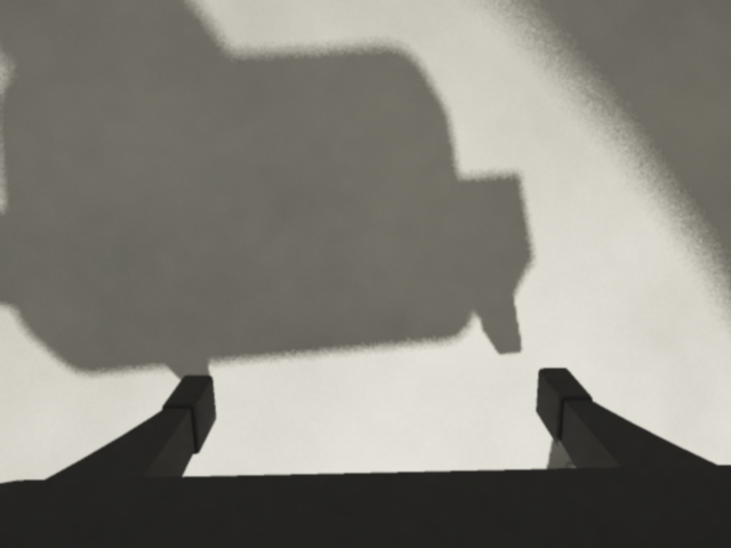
Input: So how far away from us is the spot at (103, 321) in this picture?
Output: Approx. 18.0 centimeters
Input: What's the camera depth reading for the spot at (207, 172)?
Output: Approx. 19.3 centimeters
Input: How far away from the viewer does the spot at (210, 344) sit?
Output: Approx. 18.2 centimeters
Input: What's the as-the-crow-flies distance from the spot at (207, 172) to the spot at (103, 321)?
Output: Approx. 5.9 centimeters
